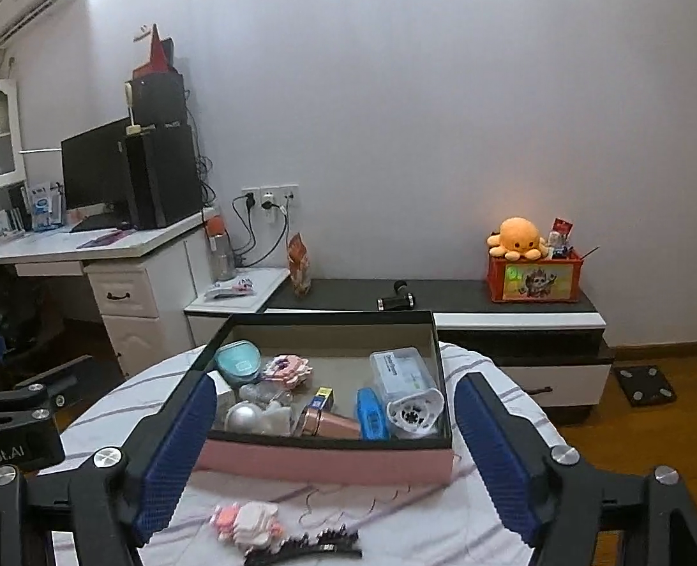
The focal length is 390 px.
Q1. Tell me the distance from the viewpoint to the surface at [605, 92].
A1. 112.9 centimetres or so.

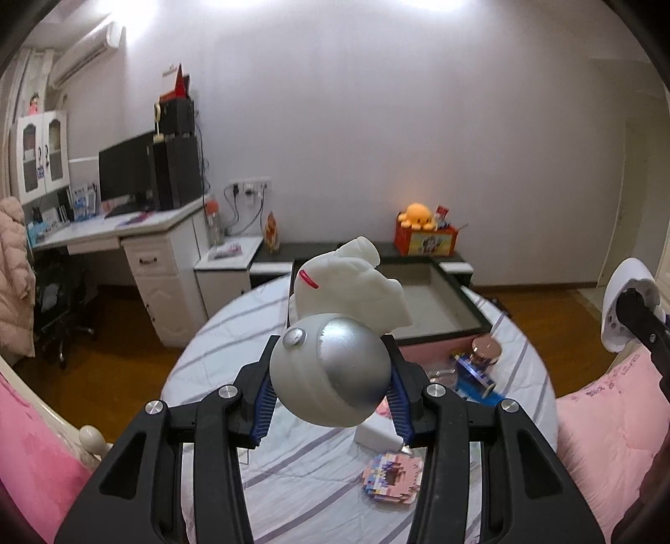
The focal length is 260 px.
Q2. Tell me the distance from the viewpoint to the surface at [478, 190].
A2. 141.4 centimetres or so.

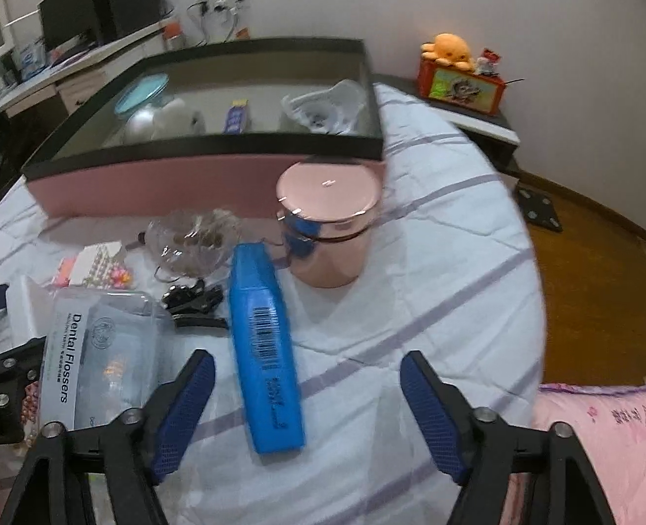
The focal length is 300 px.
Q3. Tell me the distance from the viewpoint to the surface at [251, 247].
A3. 15.1 centimetres or so.

